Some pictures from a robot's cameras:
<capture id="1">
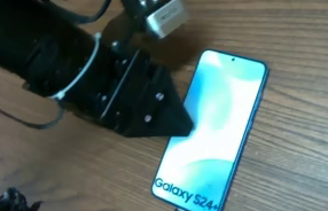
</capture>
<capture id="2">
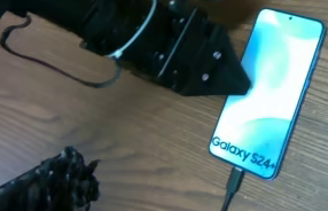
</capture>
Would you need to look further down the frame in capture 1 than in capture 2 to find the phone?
yes

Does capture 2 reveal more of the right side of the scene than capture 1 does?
no

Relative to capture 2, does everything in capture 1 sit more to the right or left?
left

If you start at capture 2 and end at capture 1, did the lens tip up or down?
up

